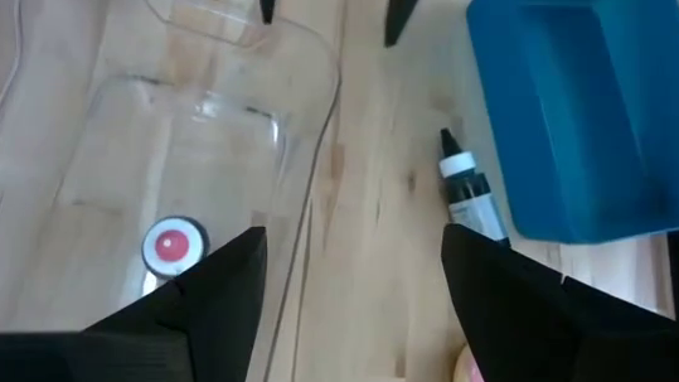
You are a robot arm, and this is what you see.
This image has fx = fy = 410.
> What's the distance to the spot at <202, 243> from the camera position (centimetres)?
Roughly 20.2 cm.
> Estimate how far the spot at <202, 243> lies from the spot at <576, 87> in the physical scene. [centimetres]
I'd say 40.2 cm.
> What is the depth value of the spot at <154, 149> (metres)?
That's 0.293 m.
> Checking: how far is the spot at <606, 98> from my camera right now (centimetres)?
Roughly 42.8 cm from the viewpoint.
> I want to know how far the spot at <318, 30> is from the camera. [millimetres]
It's about 350 mm away.
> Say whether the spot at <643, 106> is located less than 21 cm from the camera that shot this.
no
